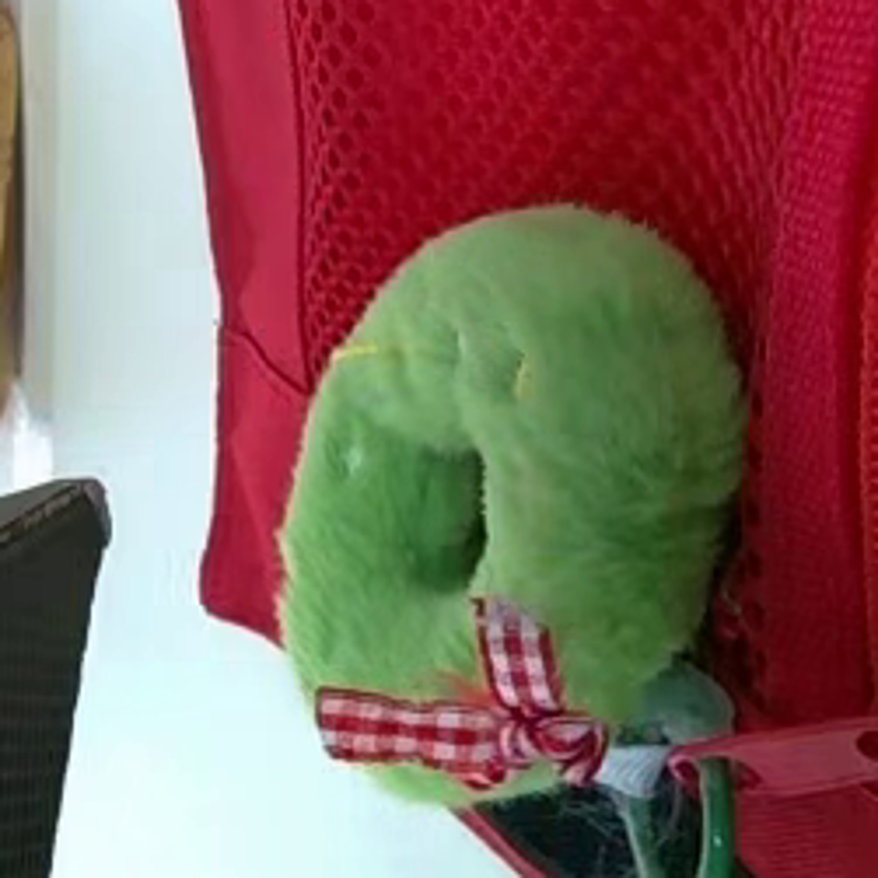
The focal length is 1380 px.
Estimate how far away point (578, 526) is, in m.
0.106
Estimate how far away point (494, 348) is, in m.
0.109
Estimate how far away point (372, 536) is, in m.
0.121
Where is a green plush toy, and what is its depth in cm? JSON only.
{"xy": [522, 449], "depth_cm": 10.6}
